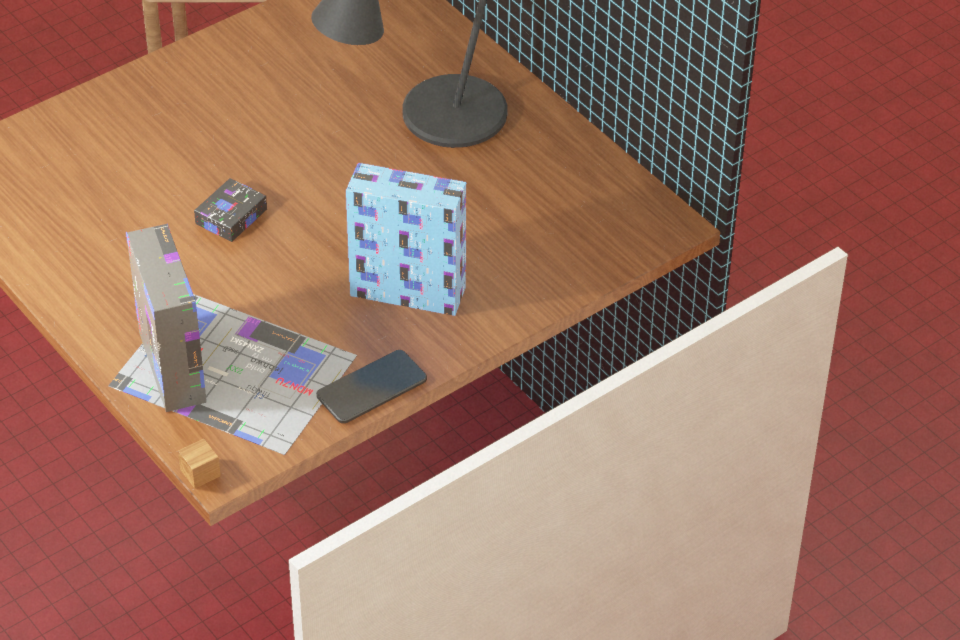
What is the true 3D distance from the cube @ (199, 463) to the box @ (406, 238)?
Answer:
roughly 0.4 meters
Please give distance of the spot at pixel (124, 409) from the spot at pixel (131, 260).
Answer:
roughly 0.2 meters
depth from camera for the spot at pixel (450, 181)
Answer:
roughly 3.5 meters
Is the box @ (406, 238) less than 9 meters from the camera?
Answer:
yes
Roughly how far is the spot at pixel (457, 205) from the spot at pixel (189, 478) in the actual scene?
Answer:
roughly 0.5 meters
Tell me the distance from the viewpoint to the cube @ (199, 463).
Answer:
roughly 3.4 meters
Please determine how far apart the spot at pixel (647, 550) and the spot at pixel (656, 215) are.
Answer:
roughly 0.5 meters
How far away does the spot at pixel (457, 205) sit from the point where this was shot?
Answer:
roughly 3.5 meters
